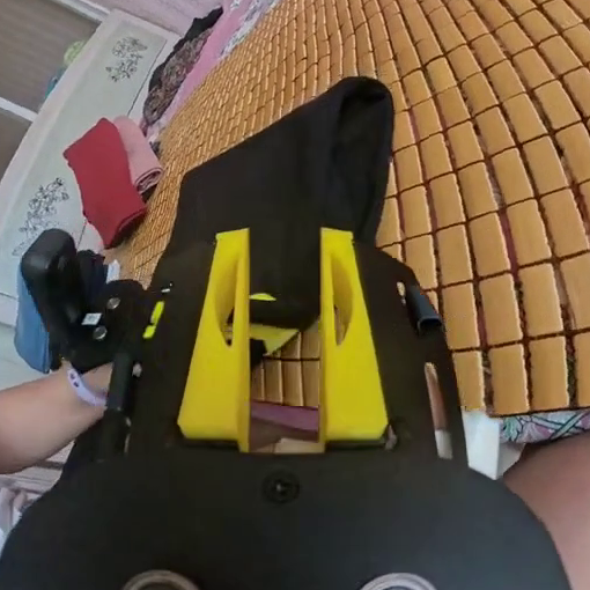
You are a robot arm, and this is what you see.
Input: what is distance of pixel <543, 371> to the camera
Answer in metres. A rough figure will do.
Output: approximately 0.14 metres
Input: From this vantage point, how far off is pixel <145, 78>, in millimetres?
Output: approximately 1332 millimetres
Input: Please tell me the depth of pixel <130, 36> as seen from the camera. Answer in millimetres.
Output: approximately 1284 millimetres
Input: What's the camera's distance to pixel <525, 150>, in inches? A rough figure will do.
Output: approximately 6 inches
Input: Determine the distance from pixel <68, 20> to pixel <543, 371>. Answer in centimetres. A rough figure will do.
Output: approximately 242 centimetres
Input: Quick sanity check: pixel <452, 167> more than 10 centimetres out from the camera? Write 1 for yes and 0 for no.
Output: 1
